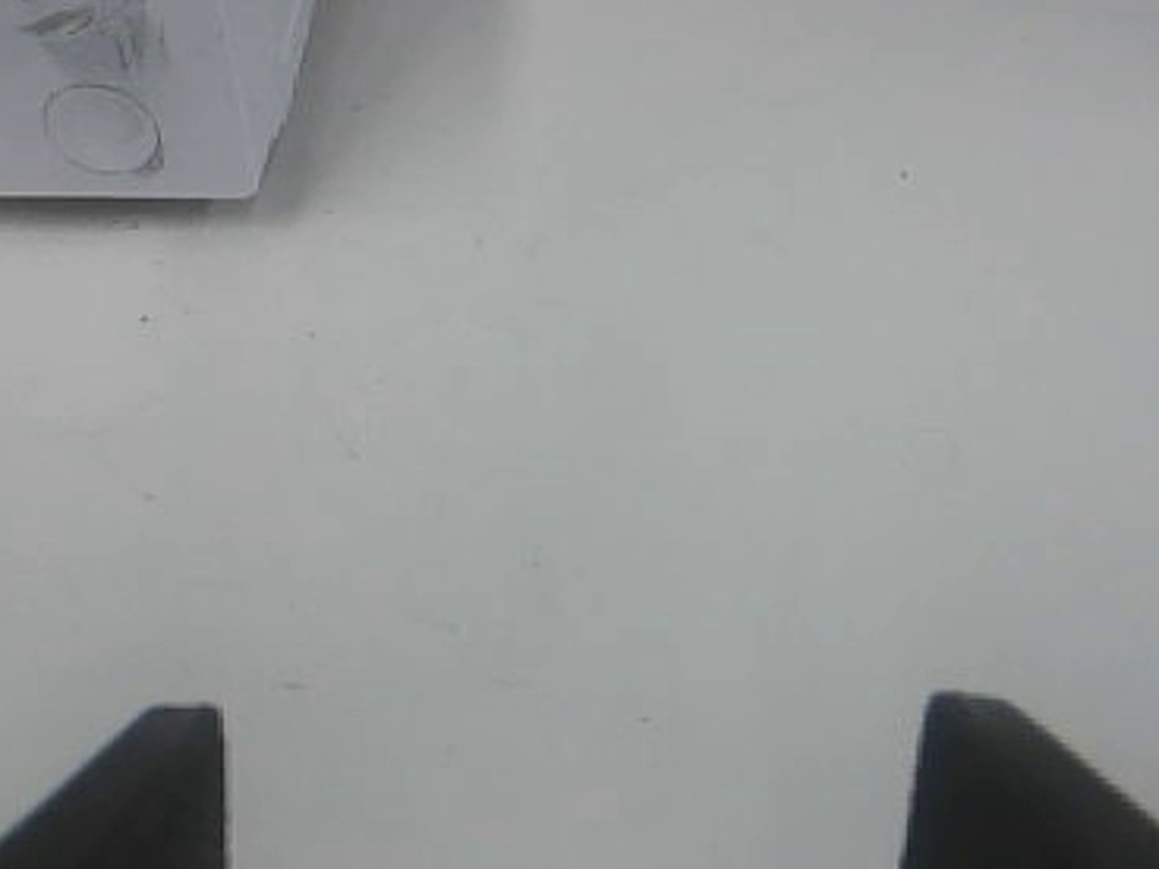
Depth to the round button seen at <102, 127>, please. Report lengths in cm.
approximately 50.8 centimeters
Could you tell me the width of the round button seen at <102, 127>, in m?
approximately 0.034 meters
